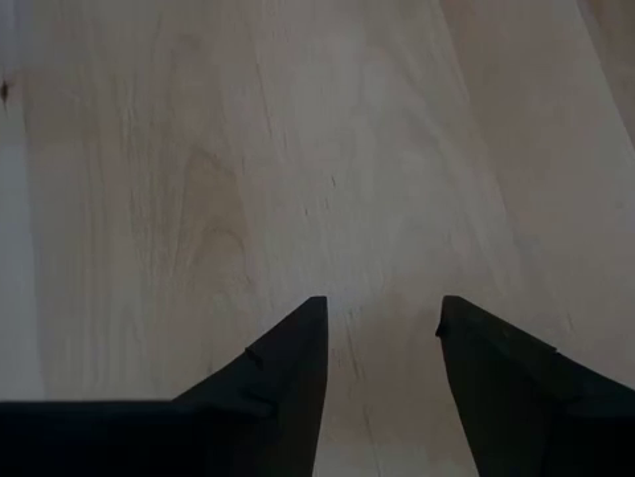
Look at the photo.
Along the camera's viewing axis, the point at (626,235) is 125 millimeters out.
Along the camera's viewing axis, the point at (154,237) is 161 millimeters out.
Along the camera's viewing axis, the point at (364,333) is 138 millimeters out.
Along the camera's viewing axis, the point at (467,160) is 140 millimeters out.
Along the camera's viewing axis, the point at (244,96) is 163 millimeters out.
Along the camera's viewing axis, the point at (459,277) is 134 millimeters out.
